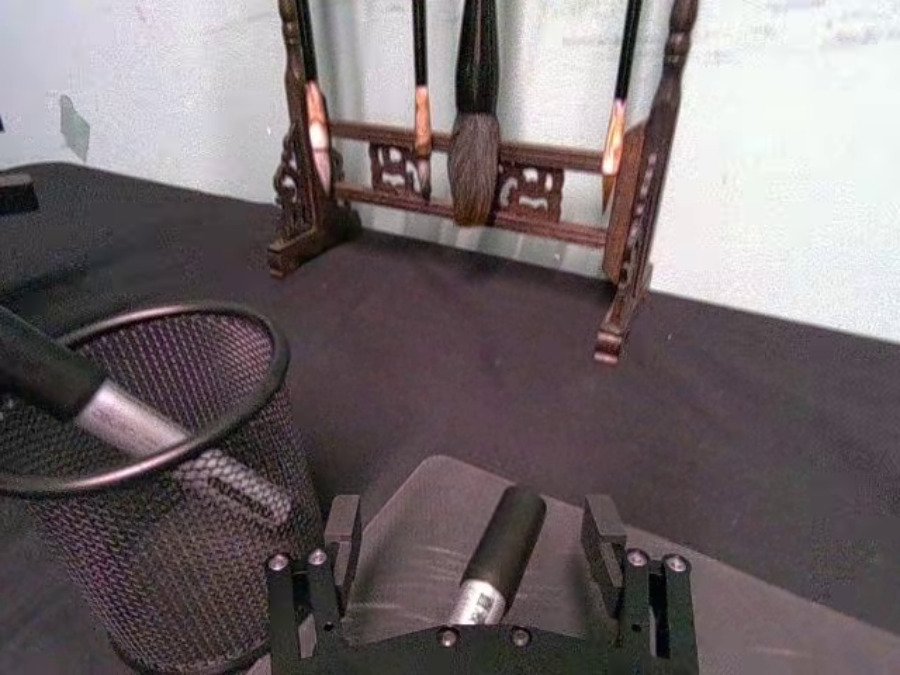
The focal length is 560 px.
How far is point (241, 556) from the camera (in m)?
0.17
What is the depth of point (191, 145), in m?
0.57
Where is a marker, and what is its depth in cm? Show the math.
Location: (492, 550)
Opposite edges: (475, 549), (525, 569)
Apparent size = √((525 − 475)² + (569 − 549)²) = 54 px
Physical size ≈ 2.0 cm
Depth = focal length × physical size / apparent size = 560 × 2.0 / 54 = 20.7 cm
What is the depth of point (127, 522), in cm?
14.4
